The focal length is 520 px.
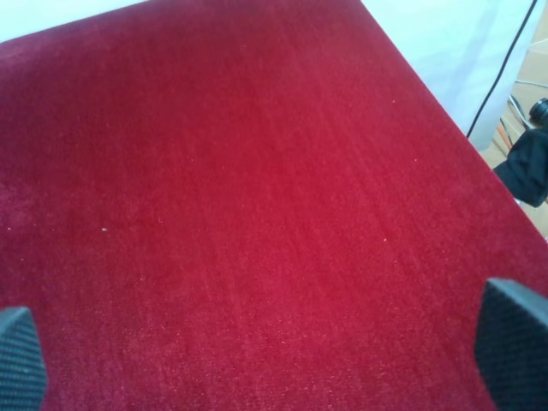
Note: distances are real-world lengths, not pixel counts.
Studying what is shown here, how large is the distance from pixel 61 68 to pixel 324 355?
419mm

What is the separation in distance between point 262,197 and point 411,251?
13.1 cm

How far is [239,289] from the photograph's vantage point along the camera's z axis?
0.400 metres

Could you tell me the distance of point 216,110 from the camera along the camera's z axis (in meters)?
0.514

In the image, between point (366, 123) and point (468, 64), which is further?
point (468, 64)

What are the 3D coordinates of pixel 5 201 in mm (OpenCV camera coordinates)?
(-241, -13, 468)

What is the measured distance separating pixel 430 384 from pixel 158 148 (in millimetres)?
309

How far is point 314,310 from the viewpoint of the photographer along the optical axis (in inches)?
15.22

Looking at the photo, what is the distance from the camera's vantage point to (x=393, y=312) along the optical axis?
38.2cm

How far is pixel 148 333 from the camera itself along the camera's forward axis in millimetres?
386

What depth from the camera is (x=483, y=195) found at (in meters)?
0.434

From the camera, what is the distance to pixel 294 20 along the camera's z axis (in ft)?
1.917

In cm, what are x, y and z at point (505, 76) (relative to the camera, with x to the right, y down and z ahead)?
(46.2, -28.6, 108.3)

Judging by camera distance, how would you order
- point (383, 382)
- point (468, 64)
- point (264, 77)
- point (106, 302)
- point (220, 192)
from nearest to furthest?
point (383, 382)
point (106, 302)
point (220, 192)
point (264, 77)
point (468, 64)

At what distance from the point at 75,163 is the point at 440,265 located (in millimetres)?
333

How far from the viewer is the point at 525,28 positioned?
97.5cm

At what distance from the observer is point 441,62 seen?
0.987 metres

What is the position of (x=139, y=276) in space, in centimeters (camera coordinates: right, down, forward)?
(-11.0, 4.7, 41.4)

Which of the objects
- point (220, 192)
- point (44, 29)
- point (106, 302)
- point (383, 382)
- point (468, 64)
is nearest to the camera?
point (383, 382)

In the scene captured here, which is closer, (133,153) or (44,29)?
(133,153)

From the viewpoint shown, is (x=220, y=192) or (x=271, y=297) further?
(x=220, y=192)

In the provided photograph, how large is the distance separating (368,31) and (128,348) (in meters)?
0.400

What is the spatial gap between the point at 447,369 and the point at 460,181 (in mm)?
163
